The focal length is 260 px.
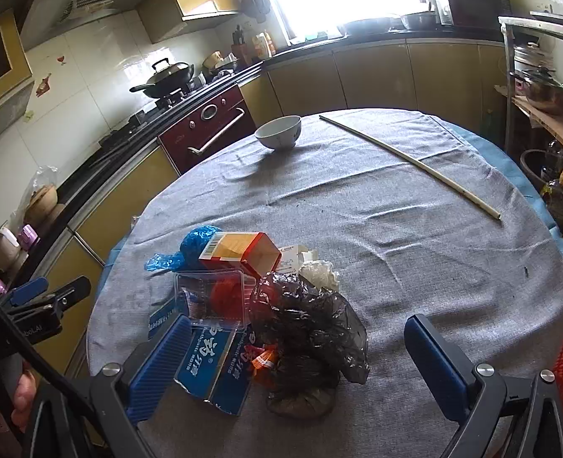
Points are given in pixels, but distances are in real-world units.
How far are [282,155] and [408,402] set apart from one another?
52.6 cm

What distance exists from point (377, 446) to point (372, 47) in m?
1.566

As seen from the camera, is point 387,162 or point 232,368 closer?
point 232,368

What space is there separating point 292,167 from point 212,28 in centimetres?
206.3

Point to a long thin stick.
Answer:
(429,170)

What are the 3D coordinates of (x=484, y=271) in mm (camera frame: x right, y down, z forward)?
(220, 44, 213)

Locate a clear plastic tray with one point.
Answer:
[214,294]

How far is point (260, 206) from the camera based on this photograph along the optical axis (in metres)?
0.453

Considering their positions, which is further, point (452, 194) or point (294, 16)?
point (294, 16)

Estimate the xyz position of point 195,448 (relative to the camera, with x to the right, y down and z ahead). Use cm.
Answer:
(-9.3, 22.4, 18.4)

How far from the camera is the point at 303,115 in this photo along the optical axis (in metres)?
1.530

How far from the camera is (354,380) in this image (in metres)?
0.175

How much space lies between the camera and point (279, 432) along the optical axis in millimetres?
181

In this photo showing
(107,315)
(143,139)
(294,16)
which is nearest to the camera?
(107,315)

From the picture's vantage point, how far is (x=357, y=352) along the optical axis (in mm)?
189

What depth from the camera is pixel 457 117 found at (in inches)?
44.78

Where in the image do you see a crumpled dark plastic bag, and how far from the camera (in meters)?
(308, 321), 0.196 meters

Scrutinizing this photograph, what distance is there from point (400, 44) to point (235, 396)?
61.57 inches

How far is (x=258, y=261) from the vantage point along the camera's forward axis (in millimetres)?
280

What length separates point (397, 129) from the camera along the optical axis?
1.632 feet
